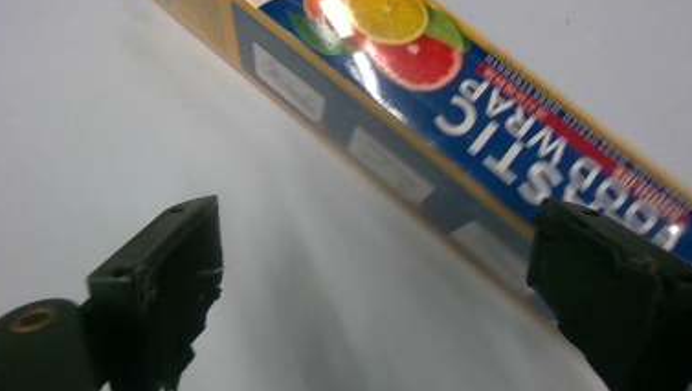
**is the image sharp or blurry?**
Somewhat blurry

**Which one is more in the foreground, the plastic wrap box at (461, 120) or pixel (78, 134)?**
The plastic wrap box at (461, 120).

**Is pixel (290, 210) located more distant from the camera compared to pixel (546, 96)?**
Yep.

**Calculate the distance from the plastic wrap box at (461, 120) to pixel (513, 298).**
Approx. 8.4 cm.

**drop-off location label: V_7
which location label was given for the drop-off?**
The drop-off location label is V_7.

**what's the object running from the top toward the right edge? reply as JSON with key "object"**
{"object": "plastic food wrap box"}

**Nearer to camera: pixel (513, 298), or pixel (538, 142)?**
Pixel (538, 142).

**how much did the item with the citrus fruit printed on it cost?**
I can't tell the price from this photo.

